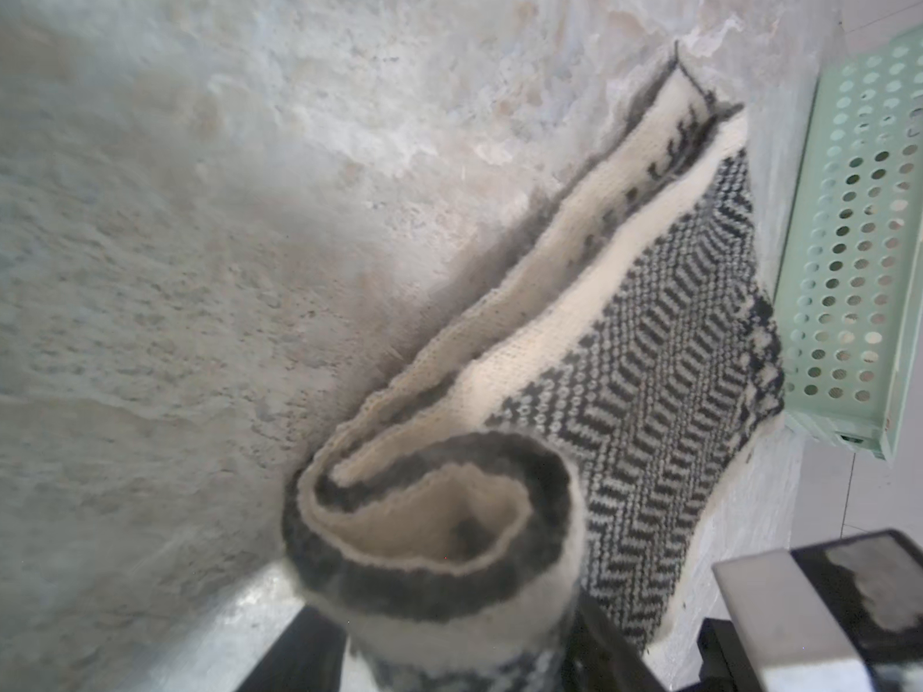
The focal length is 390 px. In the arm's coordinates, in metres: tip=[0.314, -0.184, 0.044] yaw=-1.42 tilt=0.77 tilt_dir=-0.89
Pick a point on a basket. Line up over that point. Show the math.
Basket: pixel (865, 242)
Spot straight below the gripper: (387, 526)
Gap right in the image ≈ 0.415 m
Gap up in the image ≈ 0.114 m
Image right, in the arm's axes = (cos(yaw), sin(yaw)) = (cos(-1.42), sin(-1.42)) = (0.150, -0.989)
Image up, in the arm's axes = (-sin(yaw), cos(yaw)) = (0.989, 0.150)
Move = gap right × image right + gap up × image up = 0.415 × (0.150, -0.989) + 0.114 × (0.989, 0.150) = (0.175, -0.393) m
Target = tip + move = (0.314, -0.184) + (0.175, -0.393) = (0.489, -0.577) m
Length of the move = √(0.175² + (-0.393)²) = 0.430 m
Already lined up (within 0.02 m)? 0.430 ≥ 0.02, so no
